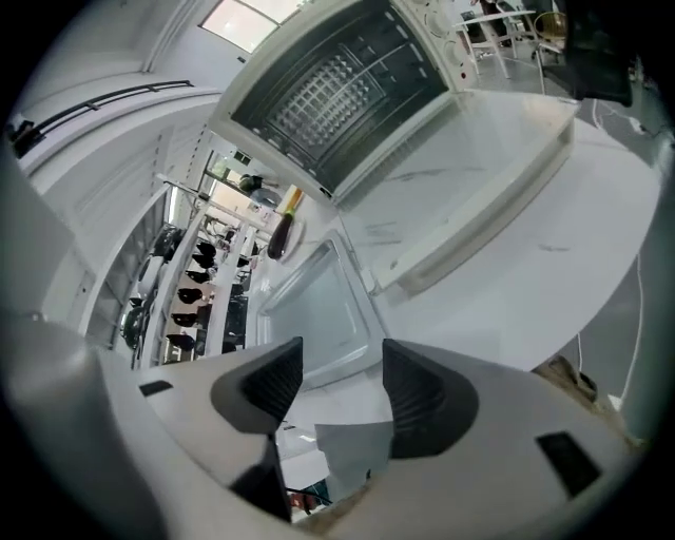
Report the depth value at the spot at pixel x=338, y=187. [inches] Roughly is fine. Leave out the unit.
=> 11
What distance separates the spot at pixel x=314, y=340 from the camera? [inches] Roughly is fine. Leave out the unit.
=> 10
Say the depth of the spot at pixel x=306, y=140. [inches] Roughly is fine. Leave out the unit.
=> 15
